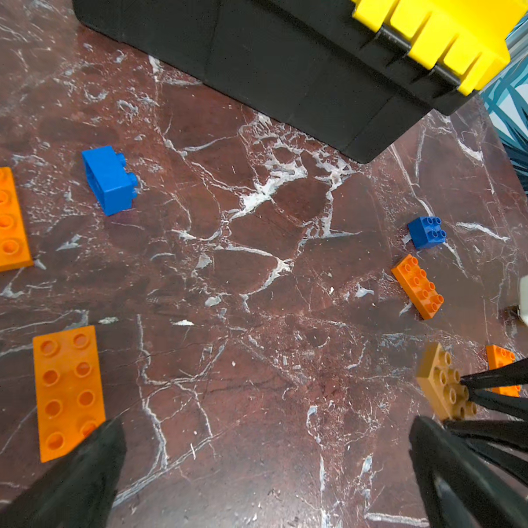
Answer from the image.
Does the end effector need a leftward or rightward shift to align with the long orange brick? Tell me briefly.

Left.

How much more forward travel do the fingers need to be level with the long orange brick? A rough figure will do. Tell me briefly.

59mm forward.

